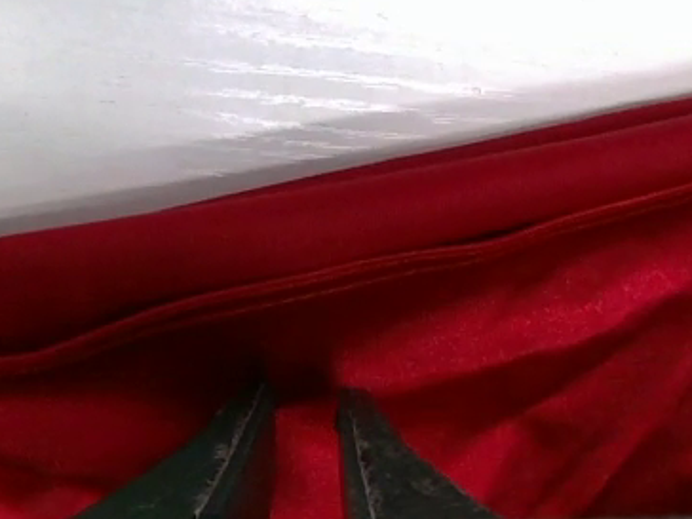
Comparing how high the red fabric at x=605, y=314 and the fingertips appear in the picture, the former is higher.
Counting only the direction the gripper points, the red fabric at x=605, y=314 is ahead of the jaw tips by 2.5 centimetres.
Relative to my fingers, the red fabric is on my right.
